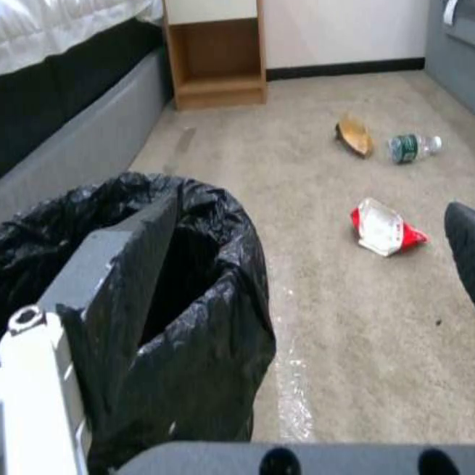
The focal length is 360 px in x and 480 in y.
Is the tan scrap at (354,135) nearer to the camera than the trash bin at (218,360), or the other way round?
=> the trash bin
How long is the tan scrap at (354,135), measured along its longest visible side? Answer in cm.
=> about 15.5 centimetres
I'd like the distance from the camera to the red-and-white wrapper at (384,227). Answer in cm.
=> about 76.1 centimetres
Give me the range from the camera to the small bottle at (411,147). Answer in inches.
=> about 41.2 inches
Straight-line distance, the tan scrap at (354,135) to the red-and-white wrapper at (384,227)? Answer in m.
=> about 0.443 metres
